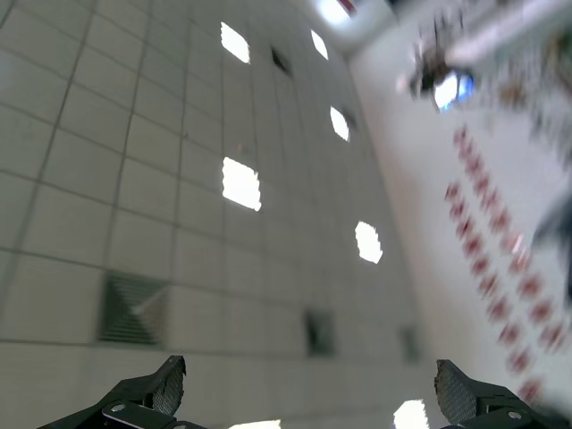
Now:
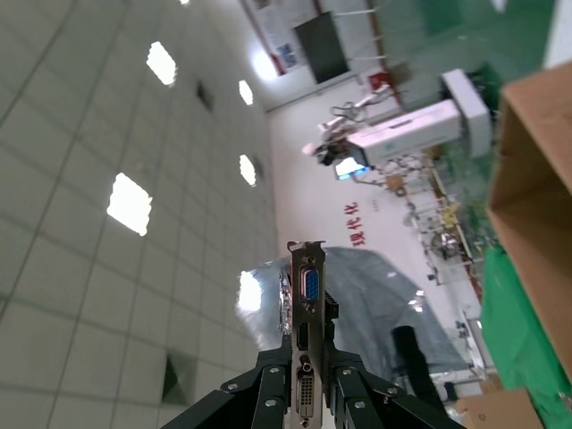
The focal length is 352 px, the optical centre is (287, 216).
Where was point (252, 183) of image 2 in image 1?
[346, 137]
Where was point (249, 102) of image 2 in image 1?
[325, 54]
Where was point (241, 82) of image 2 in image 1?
[313, 36]
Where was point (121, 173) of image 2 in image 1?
[226, 157]
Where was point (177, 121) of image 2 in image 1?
[262, 95]
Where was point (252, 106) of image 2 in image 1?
[329, 58]
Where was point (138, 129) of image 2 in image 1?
[230, 113]
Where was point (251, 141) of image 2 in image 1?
[336, 94]
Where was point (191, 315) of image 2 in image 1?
[318, 274]
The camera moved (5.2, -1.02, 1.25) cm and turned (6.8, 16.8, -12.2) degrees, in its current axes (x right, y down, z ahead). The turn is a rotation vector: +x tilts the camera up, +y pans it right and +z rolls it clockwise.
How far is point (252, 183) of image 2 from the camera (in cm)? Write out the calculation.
Match in image 1: (346, 137)
Lens distortion: small
Corrected for the turn = (346, 137) rotated by (-6.8, -16.8, 12.2) degrees = (253, 183)
Parallax in x = 253 - 252 = 1 px, too small to triangulate
Depth by eye ≈ 725.1 cm
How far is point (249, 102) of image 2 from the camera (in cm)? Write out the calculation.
Match in image 1: (325, 54)
Lens distortion: small
Corrected for the turn = (325, 54) rotated by (-6.8, -16.8, 12.2) degrees = (250, 103)
Parallax in x = 250 - 249 = 1 px, too small to triangulate
Depth by eye ≈ 840.0 cm
